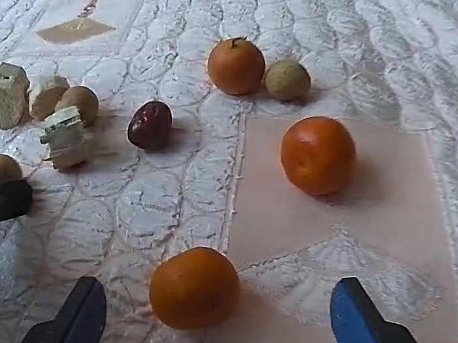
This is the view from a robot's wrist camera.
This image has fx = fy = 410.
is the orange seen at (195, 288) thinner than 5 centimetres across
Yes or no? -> Yes
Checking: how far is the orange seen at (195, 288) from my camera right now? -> 12.8 centimetres
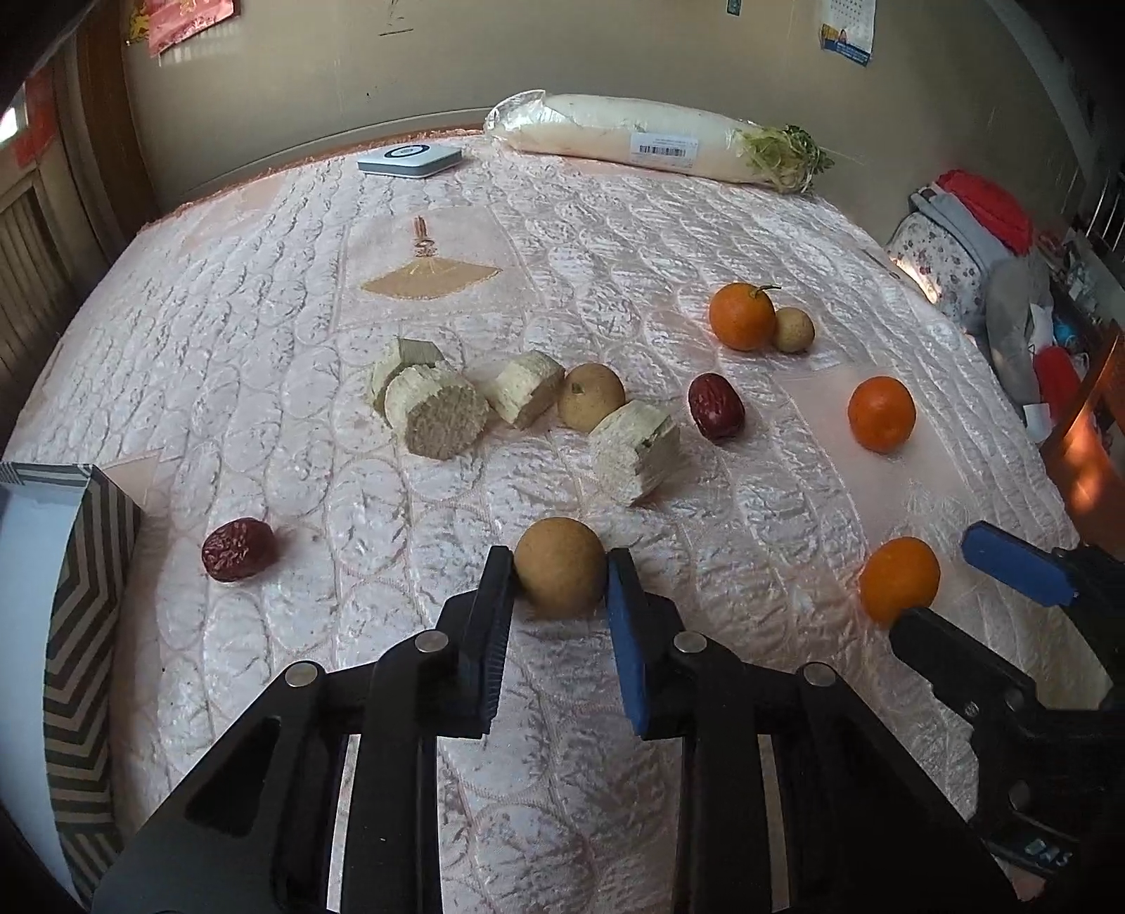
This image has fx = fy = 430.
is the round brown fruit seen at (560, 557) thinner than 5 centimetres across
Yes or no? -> Yes
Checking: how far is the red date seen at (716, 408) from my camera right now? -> 15.1 centimetres
